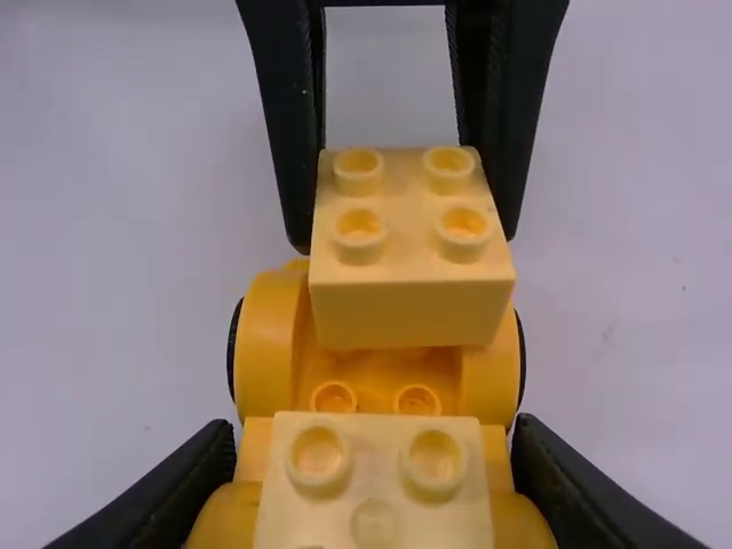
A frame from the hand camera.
[request] Of the two, the point at (705, 444) and the point at (345, 357), which one is farther back?
[reply] The point at (705, 444)
[request] How far is it from the yellow block seen at (411, 312) over to the point at (689, 109) (millimetres)?
[reply] Approximately 215 millimetres
[request] Estimate depth: the yellow block seen at (411, 312). In millimetres, please.
[reply] Approximately 72 millimetres
[request] Which is further off, the point at (319, 319) or the point at (144, 380)?
[reply] The point at (144, 380)
[request] Which is farther from the spot the photo was taken from, the point at (444, 209) or the point at (46, 257)?
[reply] The point at (46, 257)
